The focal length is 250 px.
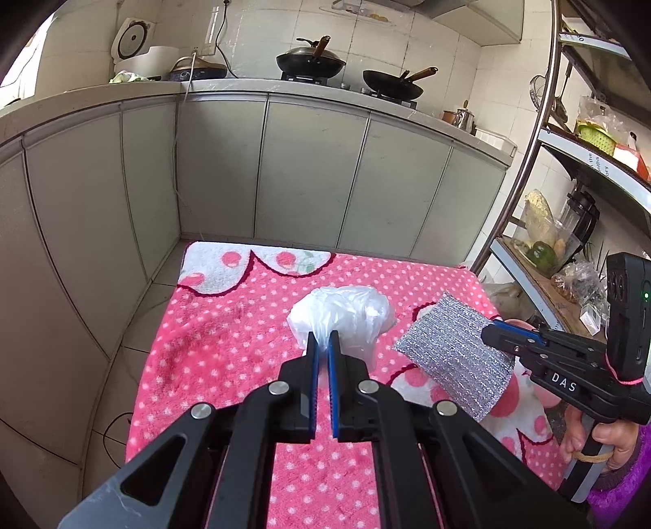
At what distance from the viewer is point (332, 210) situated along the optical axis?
1079 mm

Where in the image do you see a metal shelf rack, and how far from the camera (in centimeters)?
[534, 285], 48.6 centimeters

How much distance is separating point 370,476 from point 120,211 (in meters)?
0.837

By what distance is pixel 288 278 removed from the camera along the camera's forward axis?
0.346 metres

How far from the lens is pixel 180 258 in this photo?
3.327 ft

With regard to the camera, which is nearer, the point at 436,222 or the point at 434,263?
the point at 436,222

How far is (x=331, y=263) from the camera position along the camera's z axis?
38.2 centimetres

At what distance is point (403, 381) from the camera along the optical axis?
0.258 metres

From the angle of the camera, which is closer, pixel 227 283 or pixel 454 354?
pixel 454 354

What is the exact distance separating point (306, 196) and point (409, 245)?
578 mm

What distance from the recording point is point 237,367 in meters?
0.234

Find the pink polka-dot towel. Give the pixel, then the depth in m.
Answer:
[228,346], 0.248 m

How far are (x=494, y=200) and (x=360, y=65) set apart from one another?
1.066 metres

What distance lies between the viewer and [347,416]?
7.0 centimetres

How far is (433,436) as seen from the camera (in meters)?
0.061

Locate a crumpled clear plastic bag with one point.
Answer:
(346,312)

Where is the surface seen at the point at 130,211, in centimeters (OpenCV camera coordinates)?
(-61.5, -20.8, 60.9)

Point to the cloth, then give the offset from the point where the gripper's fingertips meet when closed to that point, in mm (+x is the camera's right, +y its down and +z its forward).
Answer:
[455, 358], offset (121, 41, 69)

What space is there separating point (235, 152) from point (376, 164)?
572mm

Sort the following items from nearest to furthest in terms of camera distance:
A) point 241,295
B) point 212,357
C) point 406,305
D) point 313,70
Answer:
point 212,357 → point 241,295 → point 406,305 → point 313,70

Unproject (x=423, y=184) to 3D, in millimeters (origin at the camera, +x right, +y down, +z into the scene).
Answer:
(448, -411, 1015)
